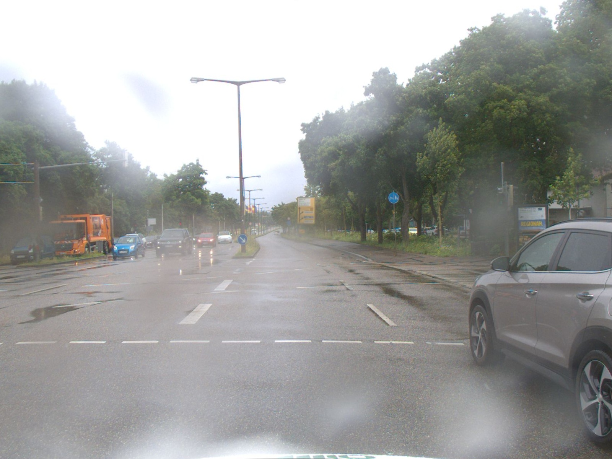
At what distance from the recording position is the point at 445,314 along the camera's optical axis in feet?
36.5

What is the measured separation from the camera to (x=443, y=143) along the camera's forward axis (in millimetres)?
34274

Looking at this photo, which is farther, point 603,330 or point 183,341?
point 183,341

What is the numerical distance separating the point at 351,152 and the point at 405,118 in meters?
4.44

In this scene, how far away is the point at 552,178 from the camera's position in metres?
39.5

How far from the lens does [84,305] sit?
41.6 feet

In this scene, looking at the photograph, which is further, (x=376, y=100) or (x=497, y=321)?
(x=376, y=100)

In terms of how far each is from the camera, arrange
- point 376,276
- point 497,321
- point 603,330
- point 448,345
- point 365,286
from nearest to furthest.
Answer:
point 603,330 → point 497,321 → point 448,345 → point 365,286 → point 376,276

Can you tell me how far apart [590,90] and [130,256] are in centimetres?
3045

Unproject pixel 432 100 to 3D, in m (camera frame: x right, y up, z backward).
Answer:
(8.37, 8.14, -41.14)

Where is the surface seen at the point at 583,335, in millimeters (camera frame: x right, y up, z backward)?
(2217, -804, -4981)

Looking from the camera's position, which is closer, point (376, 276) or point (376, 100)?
point (376, 276)

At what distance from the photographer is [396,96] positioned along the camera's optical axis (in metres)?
40.8

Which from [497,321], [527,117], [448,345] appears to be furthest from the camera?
[527,117]

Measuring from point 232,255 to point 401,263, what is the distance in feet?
38.6

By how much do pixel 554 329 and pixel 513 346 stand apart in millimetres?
1081

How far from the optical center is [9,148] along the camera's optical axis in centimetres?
6767

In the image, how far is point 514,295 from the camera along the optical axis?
6345 millimetres

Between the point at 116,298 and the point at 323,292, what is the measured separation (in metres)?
4.62

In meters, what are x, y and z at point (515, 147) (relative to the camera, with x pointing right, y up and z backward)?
(15.07, 5.65, -44.84)

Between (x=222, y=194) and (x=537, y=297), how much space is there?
1231 inches

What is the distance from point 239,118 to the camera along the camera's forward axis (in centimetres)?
3635

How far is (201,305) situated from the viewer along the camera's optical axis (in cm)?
1216
